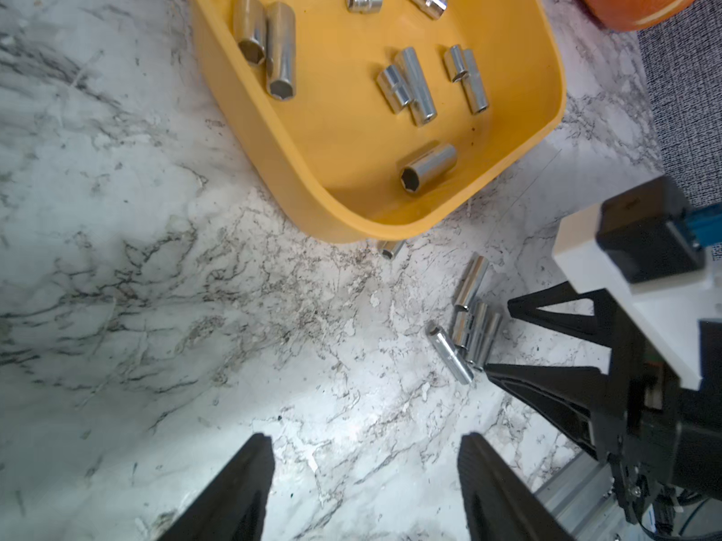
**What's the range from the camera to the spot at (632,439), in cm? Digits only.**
15.4

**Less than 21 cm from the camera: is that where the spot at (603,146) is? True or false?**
False

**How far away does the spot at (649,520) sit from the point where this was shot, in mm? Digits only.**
332

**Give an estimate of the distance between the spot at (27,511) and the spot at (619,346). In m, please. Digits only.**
0.272

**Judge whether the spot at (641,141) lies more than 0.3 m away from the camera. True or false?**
True

